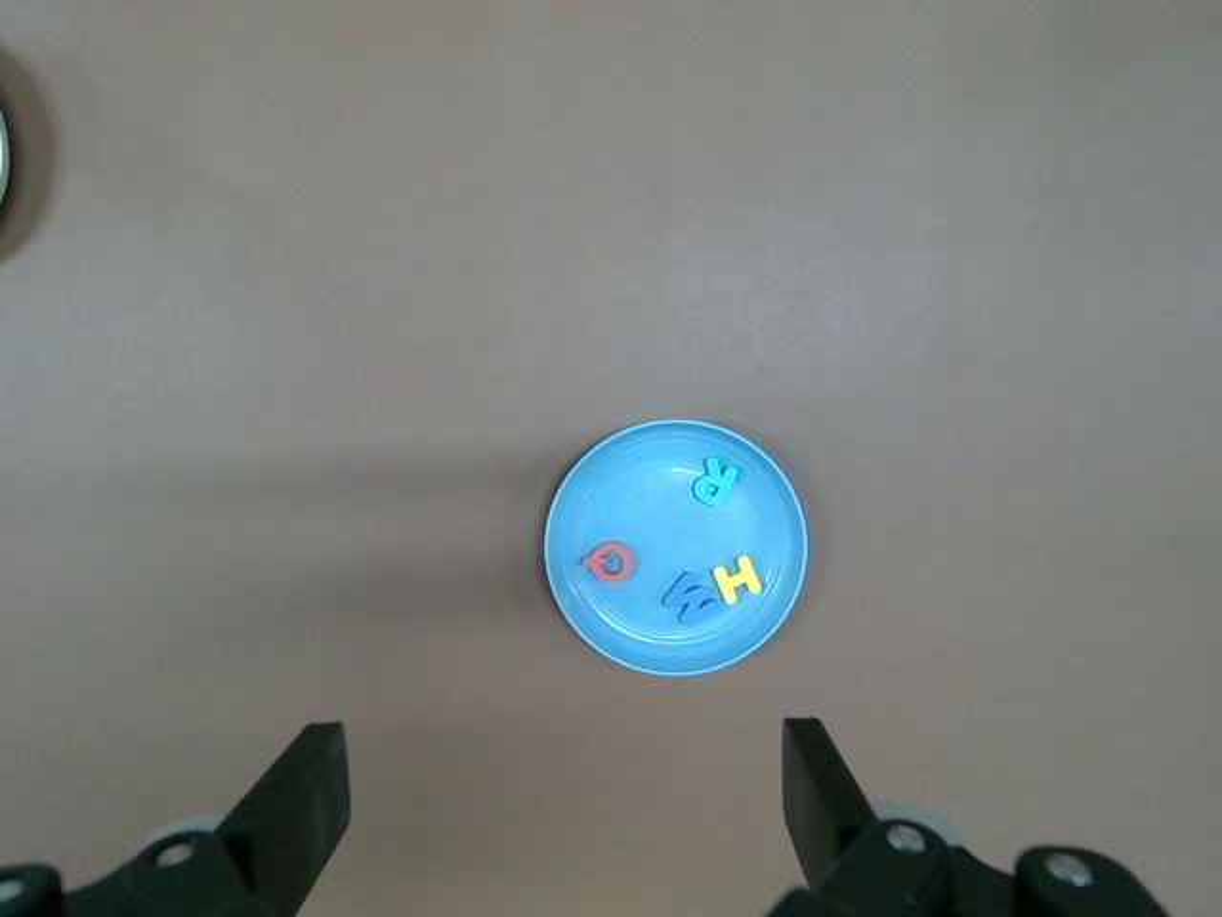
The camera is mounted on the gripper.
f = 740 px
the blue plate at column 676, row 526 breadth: 19.7 cm
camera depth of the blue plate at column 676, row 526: 57.4 cm
